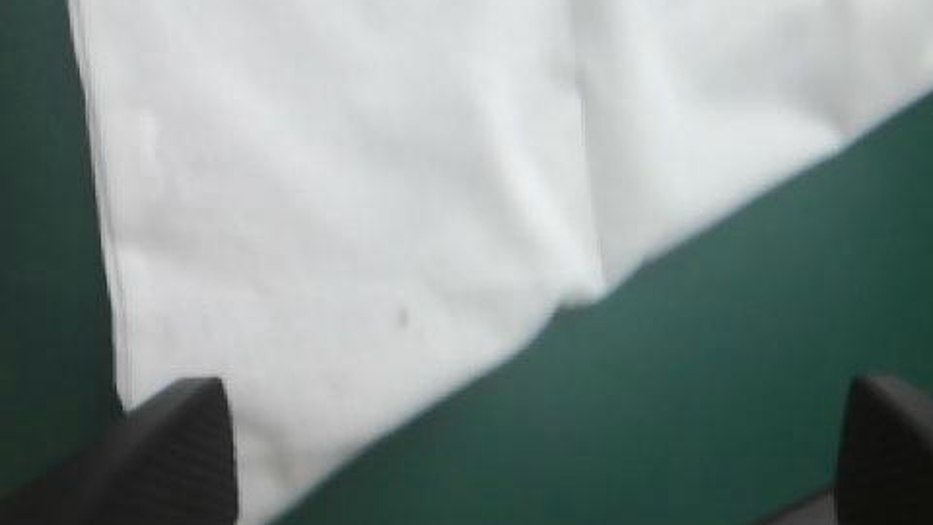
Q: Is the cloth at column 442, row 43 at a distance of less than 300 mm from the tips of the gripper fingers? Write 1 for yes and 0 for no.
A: 1
